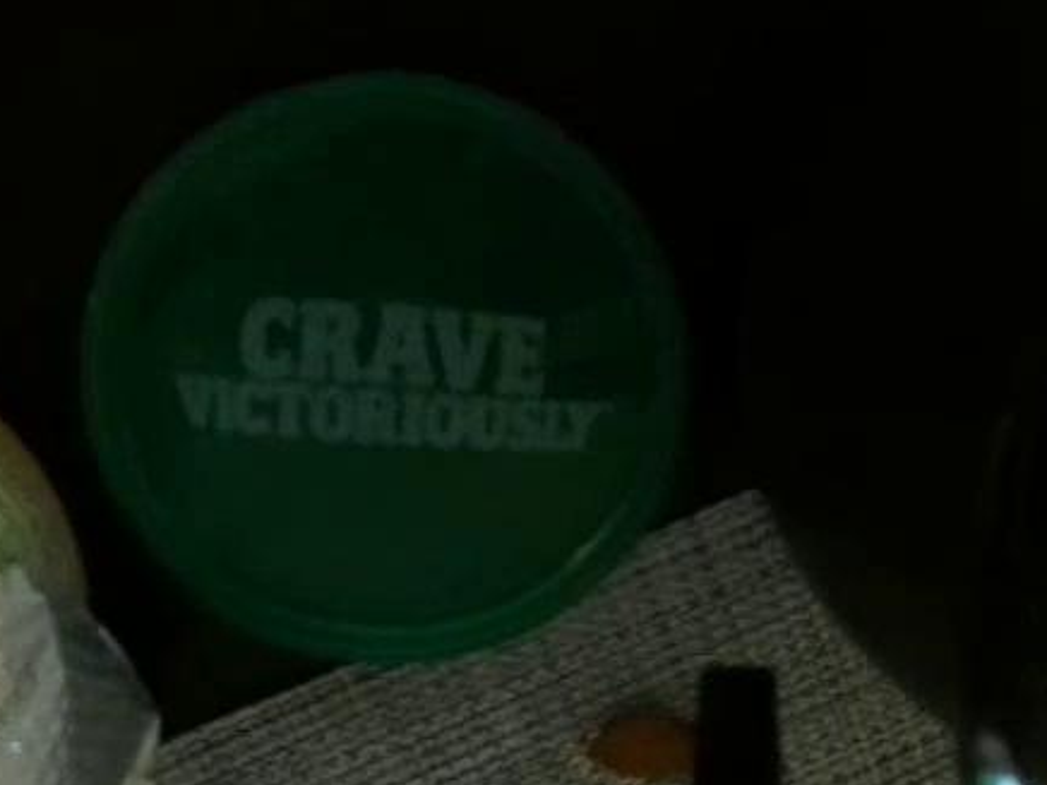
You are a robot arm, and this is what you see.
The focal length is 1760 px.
What's the as-the-crow-flies distance from the loose almond at (642, 745) to the green lid at (390, 370)? The direct distance between the loose almond and the green lid works out to 7.4cm.
How far does the green lid lie from the point of view of this shot? The estimated depth of the green lid from the camera is 25.4cm.
Can the hand, opened 6cm, get around the green lid? True or false? false
From where this photo was taken, how far away is the loose almond? Measured from the camera, the loose almond is 28.6cm away.
